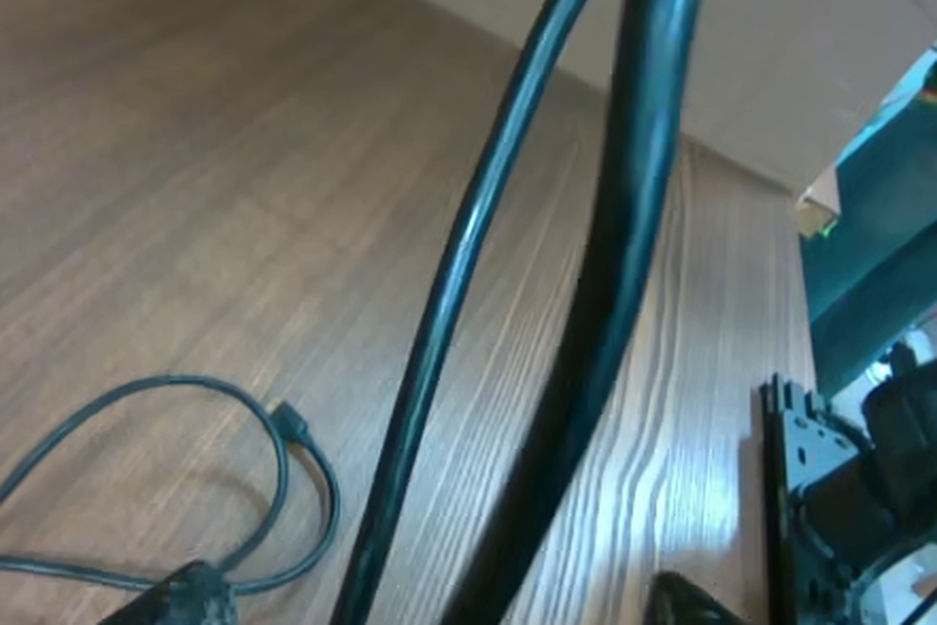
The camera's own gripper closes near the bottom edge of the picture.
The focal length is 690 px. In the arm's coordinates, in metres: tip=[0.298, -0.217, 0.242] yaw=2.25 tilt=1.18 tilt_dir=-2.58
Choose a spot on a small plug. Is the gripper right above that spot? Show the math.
Small plug: pixel (285, 424)
Going straight down, the gripper lands: below the picture
Gap right in the picture ≈ -0.019 m
Gap up in the picture ≈ 0.195 m
Picture right, in the arm's axes = (cos(yaw), sin(yaw)) = (cos(2.25), sin(2.25)) = (-0.628, 0.778)
Picture up, in the arm's axes = (-sin(yaw), cos(yaw)) = (-0.778, -0.628)
Move = gap right × picture right + gap up × picture up = -0.019 × (-0.628, 0.778) + 0.195 × (-0.778, -0.628) = (-0.140, -0.137) m
New position = tip + move = (0.298, -0.217) + (-0.140, -0.137) = (0.158, -0.354) m
Length of the move = √((-0.140)² + (-0.137)²) = 0.196 m
Lined up (within 0.02 m)? 0.196 ≥ 0.02, so no
